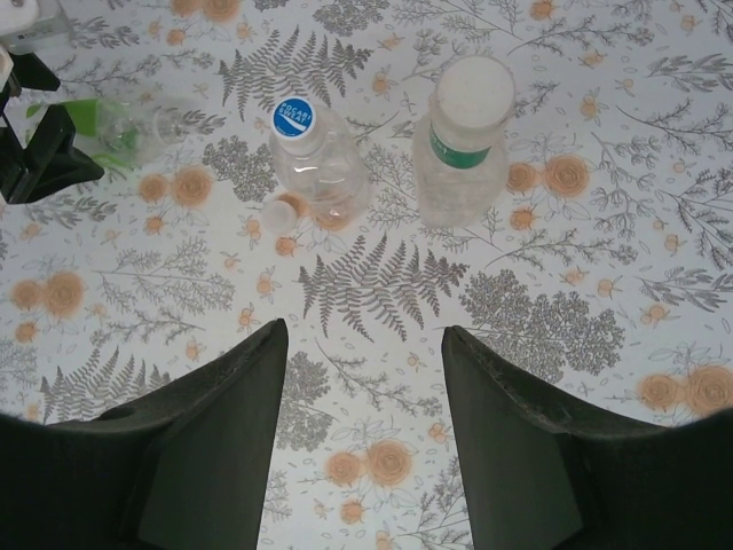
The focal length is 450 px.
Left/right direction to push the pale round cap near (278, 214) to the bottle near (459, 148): right.
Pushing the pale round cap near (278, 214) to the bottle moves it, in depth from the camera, closer
